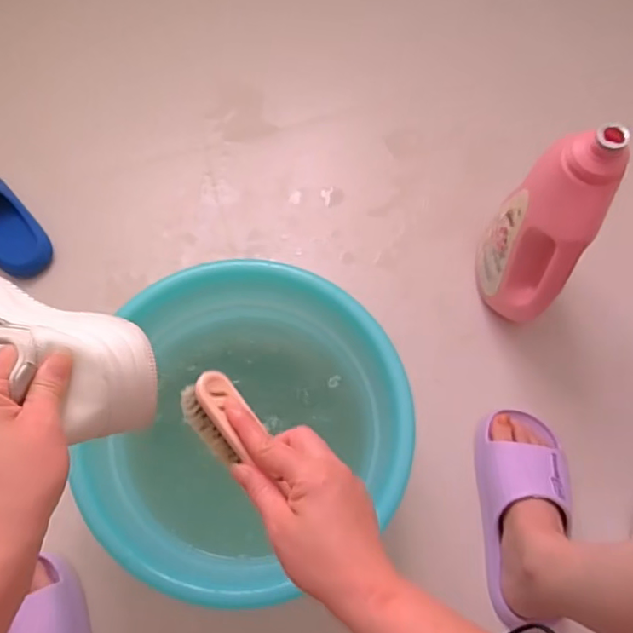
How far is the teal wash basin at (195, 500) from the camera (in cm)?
62.8
